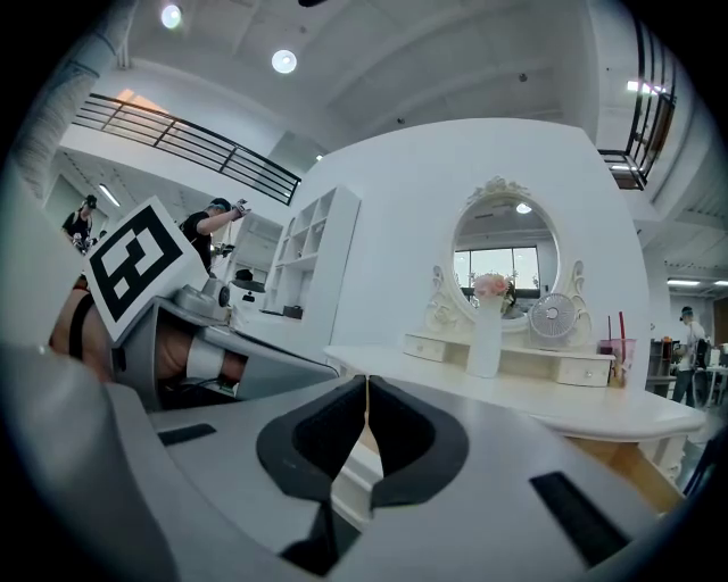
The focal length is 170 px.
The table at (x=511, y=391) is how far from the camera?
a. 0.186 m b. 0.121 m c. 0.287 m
c
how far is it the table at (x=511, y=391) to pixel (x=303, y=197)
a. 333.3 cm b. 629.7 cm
a
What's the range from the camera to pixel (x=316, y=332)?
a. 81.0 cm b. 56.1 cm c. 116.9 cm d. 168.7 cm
c
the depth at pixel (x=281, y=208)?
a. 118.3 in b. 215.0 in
a
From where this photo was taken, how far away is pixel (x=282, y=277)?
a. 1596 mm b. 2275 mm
a
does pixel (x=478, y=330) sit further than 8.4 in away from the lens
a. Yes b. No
a
